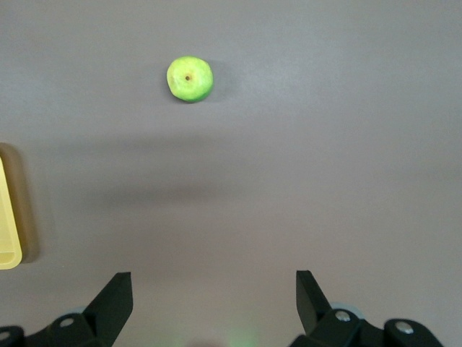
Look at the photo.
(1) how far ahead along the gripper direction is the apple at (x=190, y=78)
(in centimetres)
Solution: 33.3 cm in the pointing direction.
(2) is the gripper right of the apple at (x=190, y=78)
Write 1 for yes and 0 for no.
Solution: 1
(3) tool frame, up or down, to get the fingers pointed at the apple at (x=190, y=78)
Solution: Shift up.
